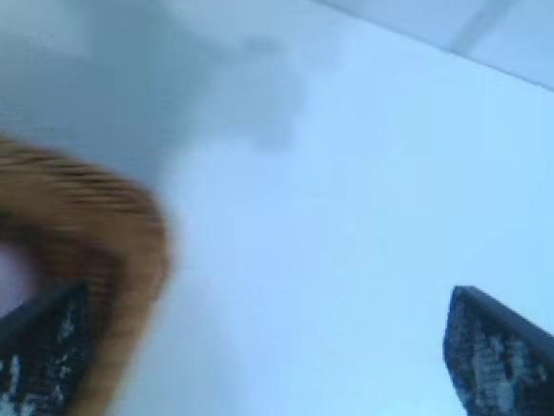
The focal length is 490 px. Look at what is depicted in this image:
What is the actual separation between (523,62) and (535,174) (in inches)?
2.70

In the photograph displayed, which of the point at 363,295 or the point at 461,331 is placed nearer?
the point at 461,331

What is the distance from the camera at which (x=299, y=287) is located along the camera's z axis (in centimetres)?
29.6

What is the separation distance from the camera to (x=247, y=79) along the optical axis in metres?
0.30

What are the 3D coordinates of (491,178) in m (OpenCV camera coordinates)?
(0.131, -0.018, 0.301)

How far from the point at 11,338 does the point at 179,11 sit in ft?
0.87

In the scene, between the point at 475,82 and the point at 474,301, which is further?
the point at 475,82

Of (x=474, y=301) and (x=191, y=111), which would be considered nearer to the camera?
(x=474, y=301)

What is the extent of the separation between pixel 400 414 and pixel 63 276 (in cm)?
21.3

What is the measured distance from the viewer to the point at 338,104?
30.4 cm

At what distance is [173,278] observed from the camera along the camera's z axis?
0.30 m

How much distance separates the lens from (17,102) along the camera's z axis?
0.30 metres

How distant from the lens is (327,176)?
301 millimetres

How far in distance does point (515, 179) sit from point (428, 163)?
53mm

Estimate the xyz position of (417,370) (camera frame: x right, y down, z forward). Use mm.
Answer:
(82, 95, 293)

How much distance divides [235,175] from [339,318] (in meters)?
0.11

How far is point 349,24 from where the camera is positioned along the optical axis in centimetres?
30.9

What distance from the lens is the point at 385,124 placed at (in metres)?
0.30

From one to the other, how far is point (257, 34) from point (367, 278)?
0.546ft

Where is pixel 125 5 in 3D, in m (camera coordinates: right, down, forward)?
(-0.097, -0.129, 0.309)

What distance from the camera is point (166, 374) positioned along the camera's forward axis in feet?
0.96
